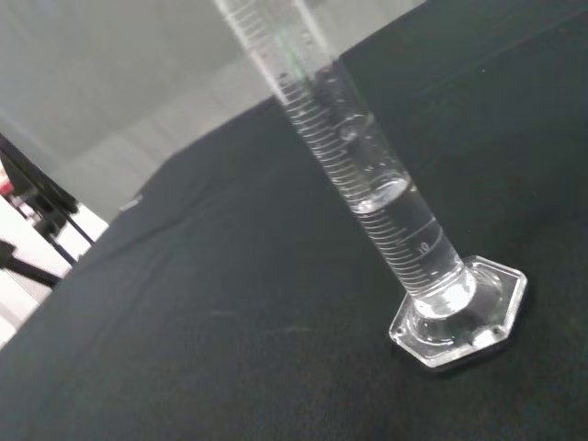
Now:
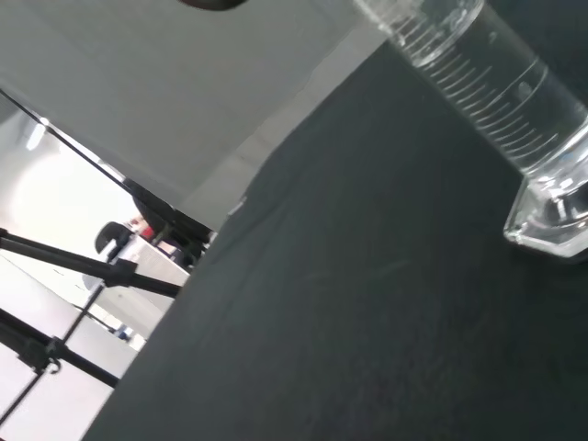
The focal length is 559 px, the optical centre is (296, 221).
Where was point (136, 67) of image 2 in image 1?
[34, 26]
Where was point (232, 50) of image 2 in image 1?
[142, 33]
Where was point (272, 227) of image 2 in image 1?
[170, 244]
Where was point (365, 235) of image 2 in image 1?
[267, 287]
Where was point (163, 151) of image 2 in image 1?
[47, 117]
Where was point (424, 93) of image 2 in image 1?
hidden
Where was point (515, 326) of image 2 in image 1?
[386, 414]
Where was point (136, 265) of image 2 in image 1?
[14, 247]
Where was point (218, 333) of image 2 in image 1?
[106, 347]
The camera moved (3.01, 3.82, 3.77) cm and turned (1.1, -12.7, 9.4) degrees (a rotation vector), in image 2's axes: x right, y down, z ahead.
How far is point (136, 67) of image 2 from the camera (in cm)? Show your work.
In image 1: (34, 26)
Lens distortion: small
Corrected for the turn = (34, 26) rotated by (-1.1, 12.7, -9.4) degrees = (149, 84)
Disparity in y = 84 - 67 = 17 px
Pixels from centre = 84 - 221 = -137 px
Depth = (focal length * move down - pixels from centre * move ahead) / disparity = (559 * 3.82 - (-137) * 3.77) / 17 = (2135.38 - (-516.49)) / 17 = 2651.87 / 17 = 156.0 cm
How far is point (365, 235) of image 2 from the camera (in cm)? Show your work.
In image 1: (267, 287)
Lens distortion: small
Corrected for the turn = (267, 287) rotated by (-1.1, 12.7, -9.4) degrees = (404, 293)
Disparity in y = 293 - 235 = 58 px
Pixels from centre = 293 - 221 = 72 px
Depth = (focal length * move down - pixels from centre * move ahead) / disparity = (559 * 3.82 - 72 * 3.77) / 58 = (2135.38 - 271.44) / 58 = 1863.94 / 58 = 32.1 cm
